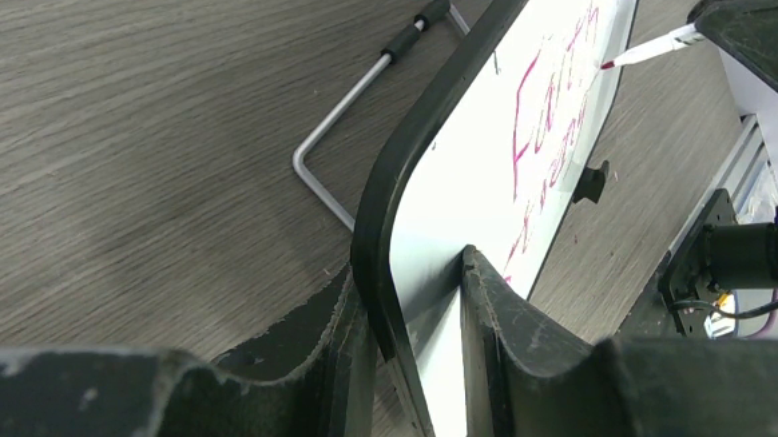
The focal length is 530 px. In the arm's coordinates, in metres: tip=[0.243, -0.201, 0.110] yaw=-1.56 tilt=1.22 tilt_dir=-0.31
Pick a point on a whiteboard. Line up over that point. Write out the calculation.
Whiteboard: pixel (479, 167)
Going straight down, the gripper lands at: (269, 280)
Gap right in the picture ~ -0.001 m
Gap up in the picture ~ 0.022 m
Picture right, in the arm's axes = (cos(yaw), sin(yaw)) = (cos(-1.56), sin(-1.56)) = (0.011, -1.000)
Picture up, in the arm's axes = (-sin(yaw), cos(yaw)) = (1.000, 0.011)
Move = gap right * picture right + gap up * picture up = -0.001 * (0.011, -1.000) + 0.022 * (1.000, 0.011) = (0.022, 0.001) m
Target = tip + move = (0.243, -0.201) + (0.022, 0.001) = (0.265, -0.200) m
Distance to move = sqrt(0.022**2 + 0.001**2) = 0.022 m
Lined up before moving (within 0.02 m)? 0.022 >= 0.02, so no
